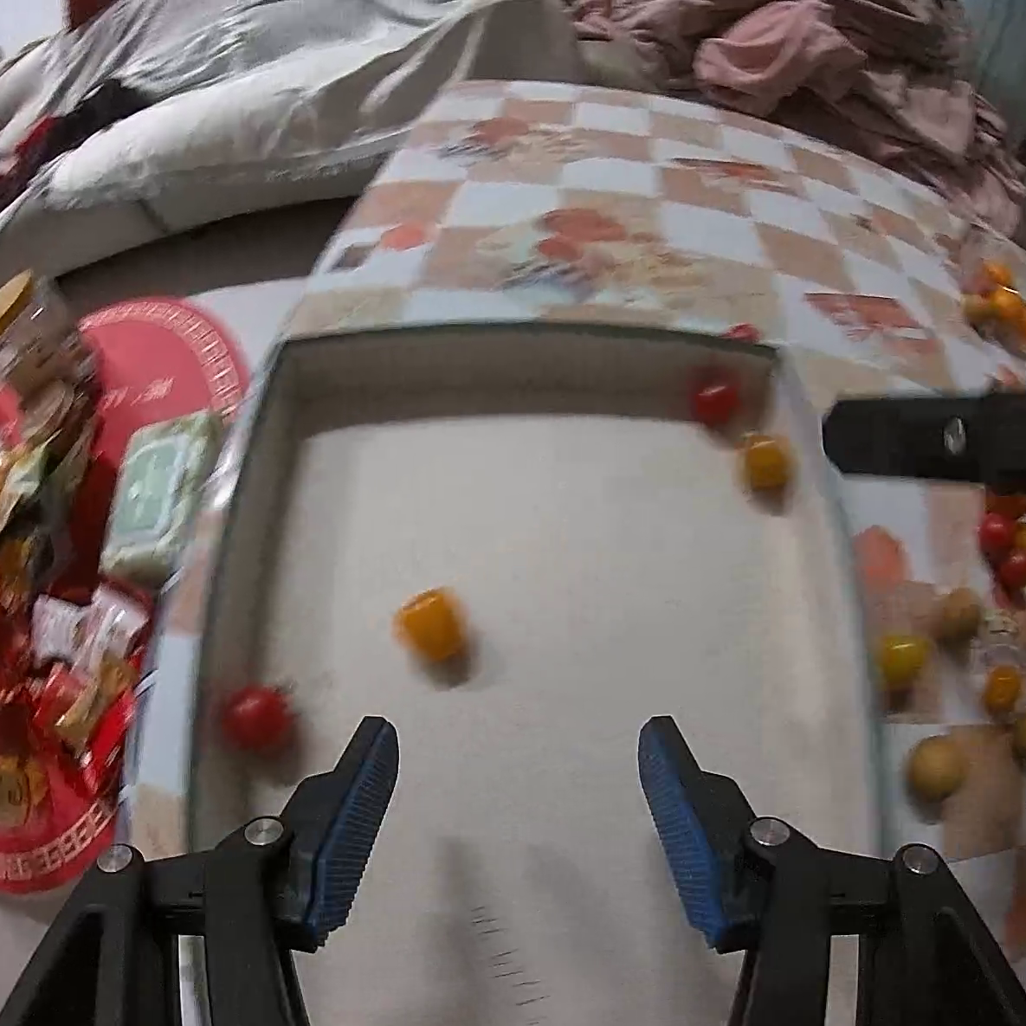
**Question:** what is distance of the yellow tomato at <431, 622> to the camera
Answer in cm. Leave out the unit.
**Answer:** 15.9

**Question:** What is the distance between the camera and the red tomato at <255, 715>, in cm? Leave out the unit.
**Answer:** 14.7

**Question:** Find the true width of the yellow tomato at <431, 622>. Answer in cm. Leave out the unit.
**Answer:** 2.0

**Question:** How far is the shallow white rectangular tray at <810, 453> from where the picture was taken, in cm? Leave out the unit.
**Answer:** 17.4

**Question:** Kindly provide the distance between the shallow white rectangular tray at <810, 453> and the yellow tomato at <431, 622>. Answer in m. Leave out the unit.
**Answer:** 0.149

